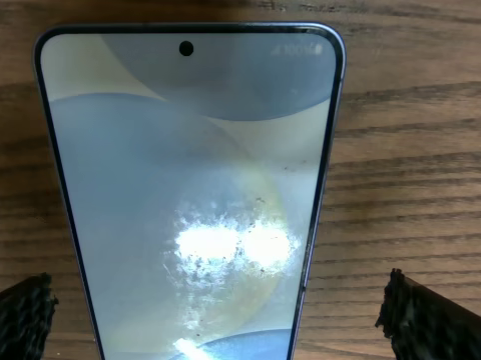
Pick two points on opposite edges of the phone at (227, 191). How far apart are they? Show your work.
Actual size ~ 7.5 cm
Endpoints: (62, 191), (322, 191)
Size in the image = 322 - 62 = 260 px
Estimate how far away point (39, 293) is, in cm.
8.7
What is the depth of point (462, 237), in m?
0.110
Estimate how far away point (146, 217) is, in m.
0.097
